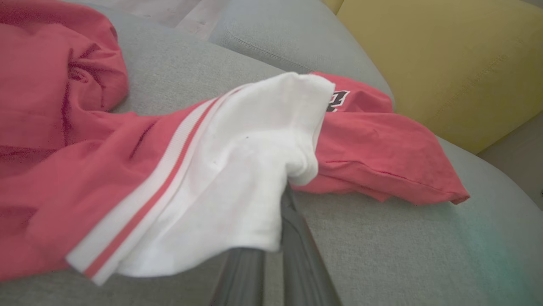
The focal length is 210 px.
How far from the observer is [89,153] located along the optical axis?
117 mm

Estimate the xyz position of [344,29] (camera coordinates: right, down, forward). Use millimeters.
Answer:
(323, -589, 907)

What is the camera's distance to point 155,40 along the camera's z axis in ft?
0.840

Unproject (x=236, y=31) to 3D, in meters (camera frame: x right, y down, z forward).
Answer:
(-0.080, -0.302, 0.473)

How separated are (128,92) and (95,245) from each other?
0.140 metres

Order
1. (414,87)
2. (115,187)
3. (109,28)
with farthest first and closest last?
(414,87)
(109,28)
(115,187)

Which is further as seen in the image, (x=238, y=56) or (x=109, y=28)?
(x=238, y=56)

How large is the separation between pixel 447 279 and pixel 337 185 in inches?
5.53

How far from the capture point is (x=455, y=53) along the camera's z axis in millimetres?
526

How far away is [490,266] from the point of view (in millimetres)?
212

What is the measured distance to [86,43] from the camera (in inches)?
5.88

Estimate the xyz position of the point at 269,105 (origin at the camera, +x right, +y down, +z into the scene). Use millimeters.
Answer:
(-1, -33, 121)

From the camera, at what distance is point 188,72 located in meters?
0.229

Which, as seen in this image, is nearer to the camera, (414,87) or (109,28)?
(109,28)

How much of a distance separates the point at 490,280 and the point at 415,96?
56.4 centimetres

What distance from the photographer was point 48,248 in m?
0.082

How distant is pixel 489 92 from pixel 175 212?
2.414ft

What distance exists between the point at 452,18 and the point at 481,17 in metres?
0.081

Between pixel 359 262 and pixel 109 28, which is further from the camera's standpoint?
pixel 109 28

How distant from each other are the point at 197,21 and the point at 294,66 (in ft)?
3.559

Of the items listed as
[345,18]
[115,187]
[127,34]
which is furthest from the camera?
[345,18]

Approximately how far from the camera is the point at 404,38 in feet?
2.317

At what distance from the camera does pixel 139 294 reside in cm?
10.3
